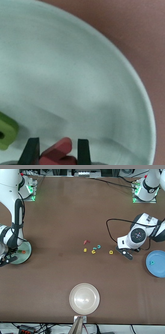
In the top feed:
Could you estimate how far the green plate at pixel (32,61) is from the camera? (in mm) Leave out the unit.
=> 151
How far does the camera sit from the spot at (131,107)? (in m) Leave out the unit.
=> 0.153
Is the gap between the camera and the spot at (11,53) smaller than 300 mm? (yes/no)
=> yes
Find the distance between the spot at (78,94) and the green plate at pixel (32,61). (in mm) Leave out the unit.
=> 38
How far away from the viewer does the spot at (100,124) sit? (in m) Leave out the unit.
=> 0.169
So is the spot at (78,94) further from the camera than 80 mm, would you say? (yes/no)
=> yes
